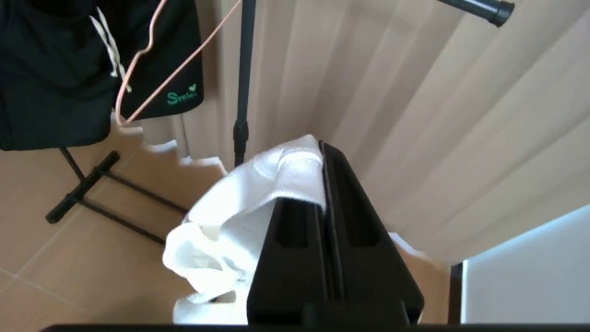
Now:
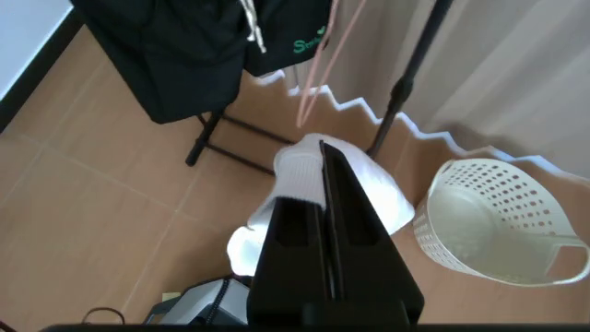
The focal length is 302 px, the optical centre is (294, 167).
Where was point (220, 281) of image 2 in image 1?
out of view
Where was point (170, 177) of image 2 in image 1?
[21, 235]
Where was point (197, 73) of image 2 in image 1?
[60, 103]
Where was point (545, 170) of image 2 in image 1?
[402, 248]
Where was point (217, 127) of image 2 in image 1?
[96, 184]
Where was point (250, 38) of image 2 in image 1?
[113, 73]
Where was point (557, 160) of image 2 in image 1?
[406, 233]
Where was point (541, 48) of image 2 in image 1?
[369, 131]
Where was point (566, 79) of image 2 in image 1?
[390, 158]
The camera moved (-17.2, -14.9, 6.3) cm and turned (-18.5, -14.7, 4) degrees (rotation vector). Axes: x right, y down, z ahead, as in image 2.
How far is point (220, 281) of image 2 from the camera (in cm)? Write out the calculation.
In image 1: out of view, so can't triangulate
Estimated depth ≈ 104.4 cm
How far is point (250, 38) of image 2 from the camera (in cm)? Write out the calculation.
In image 1: (113, 73)
Lens distortion: small
Corrected for the turn = (113, 73) rotated by (18.5, 14.7, -4) degrees = (178, -19)
Parallax in x = 178 − 250 = -72 px
Pixels from centre = 178 − 294 = -116 px
Depth = (focal length × move right − pixels from centre × move ahead) / parallax = (302 × (-17.2) − (-116) × 6.3) / (-72) = (-5194.4 − (-730.8)) / (-72) = -4463.6 / (-72) = 62.0 cm
